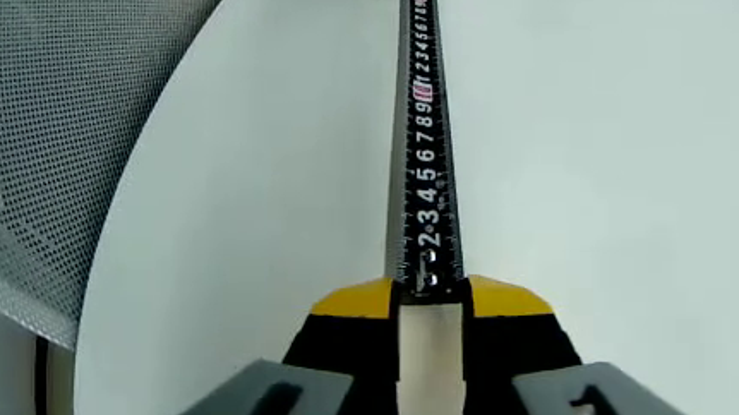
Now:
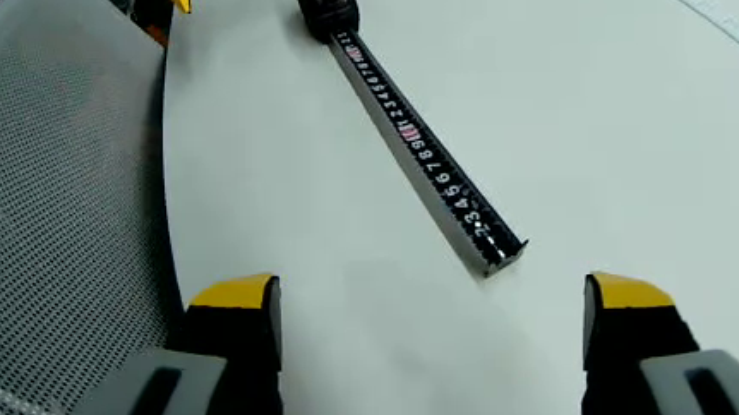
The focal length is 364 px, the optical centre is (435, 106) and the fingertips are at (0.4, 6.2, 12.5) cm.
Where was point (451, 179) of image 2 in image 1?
[434, 161]
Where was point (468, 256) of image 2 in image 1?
[391, 262]
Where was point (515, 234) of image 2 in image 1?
[462, 263]
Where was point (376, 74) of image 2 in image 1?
[428, 23]
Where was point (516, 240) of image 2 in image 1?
[460, 271]
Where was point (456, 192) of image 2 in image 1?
[429, 179]
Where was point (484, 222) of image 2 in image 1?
[438, 230]
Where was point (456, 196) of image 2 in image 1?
[427, 183]
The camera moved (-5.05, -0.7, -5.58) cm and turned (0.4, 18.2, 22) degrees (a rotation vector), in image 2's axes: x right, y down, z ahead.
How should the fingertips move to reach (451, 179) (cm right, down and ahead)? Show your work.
Match in image 1: (434, 161)
Lens distortion: small
Corrected for the turn = (434, 161) rotated by (-0.4, -18.2, -22) degrees = (340, 185)
Parallax in x = 340 − 451 = -111 px
Pixels from centre = 340 − 435 = -95 px
Depth = (focal length × move right − pixels from centre × move ahead) ÷ parallax = (364 × (-5.05) − (-95) × (-5.58)) ÷ (-111) = (-1838.2 − 530.1) ÷ (-111) = -2368.3 ÷ (-111) = 21.3 cm
Right of the camera = (x − centre x) × depth ÷ focal length = (451 − 435) × 21.3 ÷ 364 = 0.9 cm
Down from the camera = (y − centre y) × depth ÷ focal length = (179 − 106) × 21.3 ÷ 364 = 4.3 cm
From the fingertips = (right, down, depth) − fingertips = (0.9, 4.3, 21.3) − (0.4, 6.2, 12.5) = (0.5, -1.9, 8.8) cm
Would closing now pinch that exact spot? no
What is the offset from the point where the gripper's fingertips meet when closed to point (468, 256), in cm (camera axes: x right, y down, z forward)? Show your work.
Match in image 1: (391, 262)
Lens distortion: small
Corrected for the turn = (391, 262) rotated by (-0.4, -18.2, -22) degrees = (337, 304)
Parallax in x = 337 − 468 = -131 px
Pixels from centre = 337 − 435 = -98 px
Depth = (focal length × move right − pixels from centre × move ahead) ÷ parallax = (364 × (-5.05) − (-98) × (-5.58)) ÷ (-131) = (-1838.2 − 546.84) ÷ (-131) = -2385.04 ÷ (-131) = 18.2 cm
Right of the camera ≈ 1.8 cm
Down from the camera ≈ 8.0 cm
From the fingertips = (right, down, depth) − fingertips = (1.8, 8.0, 18.2) − (0.4, 6.2, 12.5) = (1.4, 1.8, 5.7) cm
Would closing now pinch that exact spot? no
